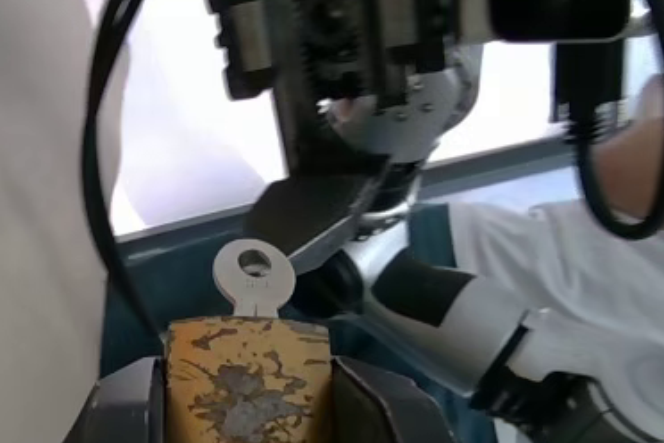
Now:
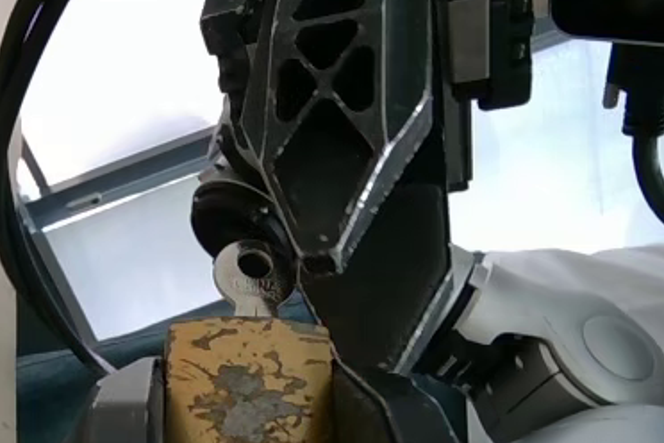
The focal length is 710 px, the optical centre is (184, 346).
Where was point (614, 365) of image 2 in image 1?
out of view
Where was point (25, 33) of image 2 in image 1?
moved
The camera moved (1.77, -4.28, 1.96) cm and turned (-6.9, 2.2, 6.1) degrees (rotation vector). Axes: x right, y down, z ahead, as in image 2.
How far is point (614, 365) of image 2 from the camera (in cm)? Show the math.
In image 1: out of view, so can't triangulate
Depth ≈ 31.4 cm
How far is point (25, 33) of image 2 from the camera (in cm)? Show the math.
In image 1: it moved, so can't triangulate
Depth ≈ 16.4 cm
